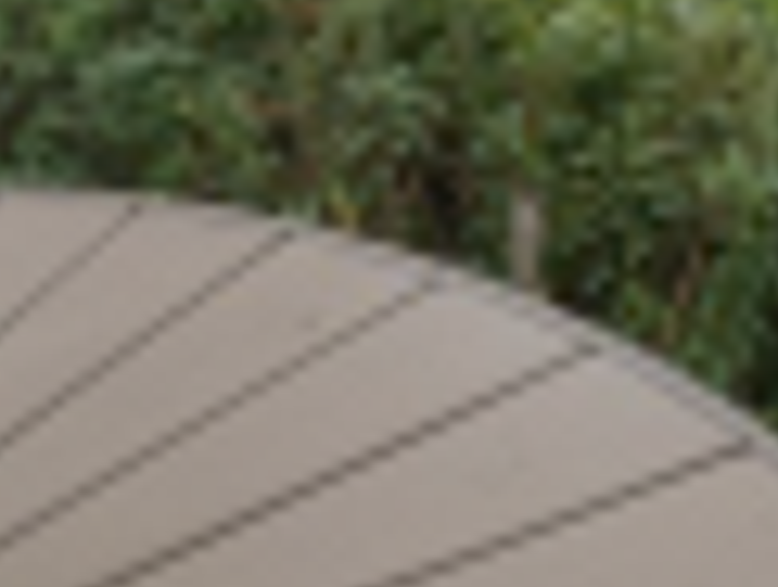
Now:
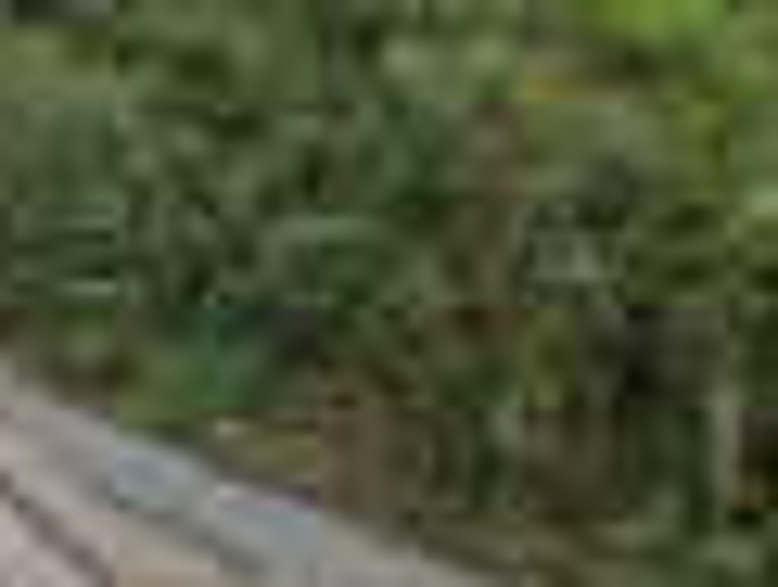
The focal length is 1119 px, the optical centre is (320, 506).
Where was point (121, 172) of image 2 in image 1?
out of view
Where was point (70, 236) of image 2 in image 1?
out of view
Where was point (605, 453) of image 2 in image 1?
hidden
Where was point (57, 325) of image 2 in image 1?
out of view
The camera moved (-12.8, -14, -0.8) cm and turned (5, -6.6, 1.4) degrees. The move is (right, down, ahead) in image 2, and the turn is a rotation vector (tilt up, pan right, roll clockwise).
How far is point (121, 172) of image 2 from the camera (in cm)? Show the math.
Match in image 1: out of view, so can't triangulate
Estimated depth ≈ 227.2 cm
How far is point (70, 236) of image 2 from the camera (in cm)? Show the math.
Match in image 1: out of view, so can't triangulate
Estimated depth ≈ 231.9 cm
